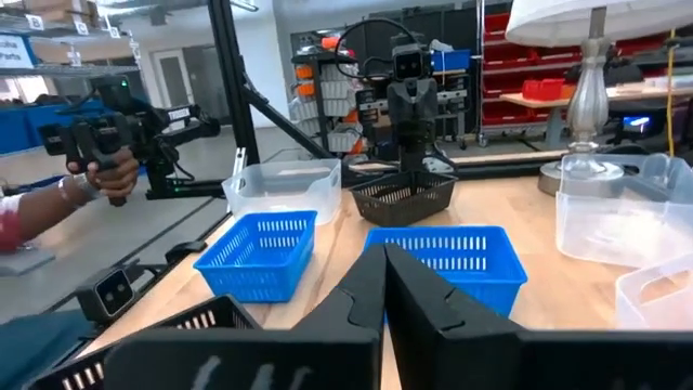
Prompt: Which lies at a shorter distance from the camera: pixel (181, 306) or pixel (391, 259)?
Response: pixel (391, 259)

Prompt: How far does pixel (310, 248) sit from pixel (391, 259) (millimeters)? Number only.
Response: 388

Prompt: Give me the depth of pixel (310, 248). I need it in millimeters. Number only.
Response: 471

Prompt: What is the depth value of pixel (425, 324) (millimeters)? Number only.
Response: 65

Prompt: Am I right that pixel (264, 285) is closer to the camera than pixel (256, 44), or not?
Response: Yes.

